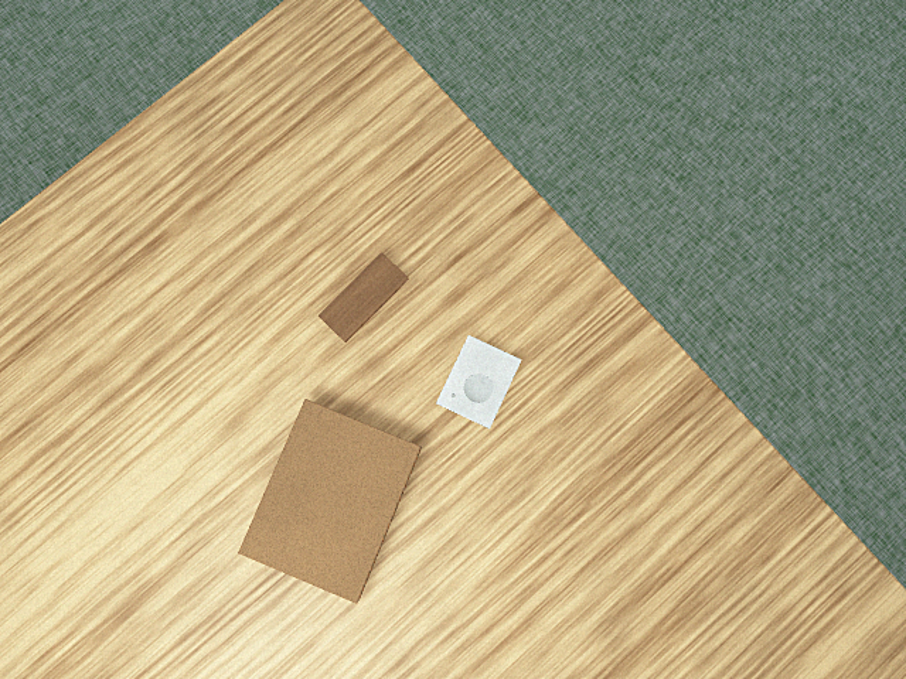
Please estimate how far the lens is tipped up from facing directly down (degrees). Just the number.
9

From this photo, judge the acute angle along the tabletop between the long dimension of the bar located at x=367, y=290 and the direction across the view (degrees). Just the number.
46

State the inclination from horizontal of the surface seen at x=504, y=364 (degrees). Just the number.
0

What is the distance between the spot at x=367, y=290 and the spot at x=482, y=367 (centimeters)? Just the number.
12.6

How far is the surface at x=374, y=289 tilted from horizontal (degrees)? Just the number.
0

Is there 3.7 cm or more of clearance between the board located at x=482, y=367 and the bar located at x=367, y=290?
yes

